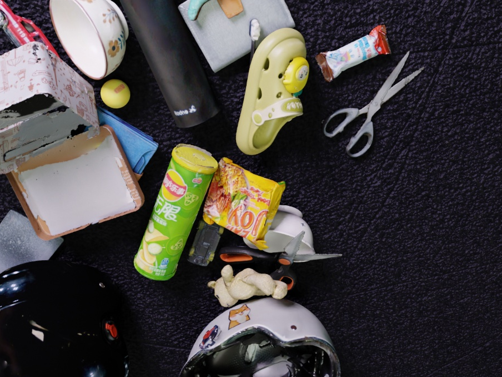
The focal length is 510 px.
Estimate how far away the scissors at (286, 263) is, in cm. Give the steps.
Opposite edges: (219, 256), (341, 254)
Actual size across the line of sight ≈ 19.8 cm
Apparent size = √((341 - 219)² + (256 - 254)²) = 122 px
Distance from the camera = focal length × actual size / apparent size = 510 × 19.8 / 122 = 82.8 cm
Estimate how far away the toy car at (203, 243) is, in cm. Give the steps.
Opposite edges: (208, 218), (192, 263)
Actual size across the line of sight ≈ 8.0 cm
Apparent size = √((208 - 192)² + (263 - 218)²) = 48 px
Distance from the camera = focal length × actual size / apparent size = 510 × 8.0 / 48 = 85.0 cm
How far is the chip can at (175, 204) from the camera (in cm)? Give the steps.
Opposite edges: (199, 147), (152, 280)
Actual size across the line of sight ≈ 22.0 cm
Apparent size = √((199 - 152)² + (280 - 147)²) = 141 px
Distance from the camera = focal length × actual size / apparent size = 510 × 22.0 / 141 = 79.6 cm
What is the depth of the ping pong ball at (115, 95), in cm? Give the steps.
Opposite edges: (99, 94), (130, 94)
Actual size across the line of sight ≈ 4.3 cm
Apparent size = 130 - 99 = 31 px
Distance from the camera = focal length × actual size / apparent size = 510 × 4.3 / 31 = 70.7 cm
